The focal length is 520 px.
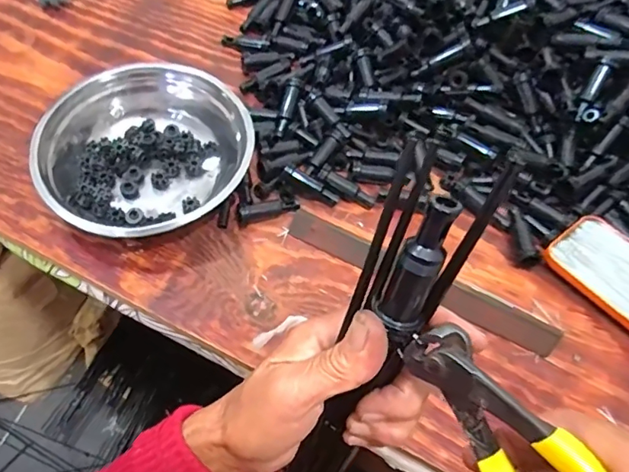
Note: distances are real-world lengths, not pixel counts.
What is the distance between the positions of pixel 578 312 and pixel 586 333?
2.5 centimetres

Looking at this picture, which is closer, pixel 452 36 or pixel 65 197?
pixel 65 197

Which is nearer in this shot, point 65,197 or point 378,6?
point 65,197

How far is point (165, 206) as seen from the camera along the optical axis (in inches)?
21.57

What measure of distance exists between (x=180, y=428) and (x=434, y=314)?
15.0 cm

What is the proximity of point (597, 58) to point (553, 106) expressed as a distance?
57 mm

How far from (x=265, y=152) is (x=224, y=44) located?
8.21 inches

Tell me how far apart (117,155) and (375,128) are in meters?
0.292

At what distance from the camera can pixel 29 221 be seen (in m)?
0.522

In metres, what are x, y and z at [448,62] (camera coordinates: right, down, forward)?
(0.147, -0.196, 0.650)

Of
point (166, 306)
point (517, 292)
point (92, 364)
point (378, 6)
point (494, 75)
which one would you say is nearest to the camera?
point (166, 306)

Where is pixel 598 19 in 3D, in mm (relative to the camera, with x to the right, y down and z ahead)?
(307, -237, 665)

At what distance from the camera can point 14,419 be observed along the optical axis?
1092mm

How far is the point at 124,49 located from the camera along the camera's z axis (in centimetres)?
69.1

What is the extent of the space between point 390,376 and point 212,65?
549 millimetres

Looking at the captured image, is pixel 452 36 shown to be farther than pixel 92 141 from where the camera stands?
Yes

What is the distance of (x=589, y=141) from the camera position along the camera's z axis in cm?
64.1

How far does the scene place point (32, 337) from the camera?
998 millimetres

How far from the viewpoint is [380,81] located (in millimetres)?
650

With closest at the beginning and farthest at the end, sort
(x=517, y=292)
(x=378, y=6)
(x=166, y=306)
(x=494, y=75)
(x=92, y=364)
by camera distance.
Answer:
(x=166, y=306) < (x=517, y=292) < (x=494, y=75) < (x=378, y=6) < (x=92, y=364)

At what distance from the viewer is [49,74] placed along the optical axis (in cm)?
65.2

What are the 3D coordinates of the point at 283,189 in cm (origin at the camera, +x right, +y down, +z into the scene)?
(-3.6, -4.8, 56.9)

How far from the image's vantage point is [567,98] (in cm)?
61.9
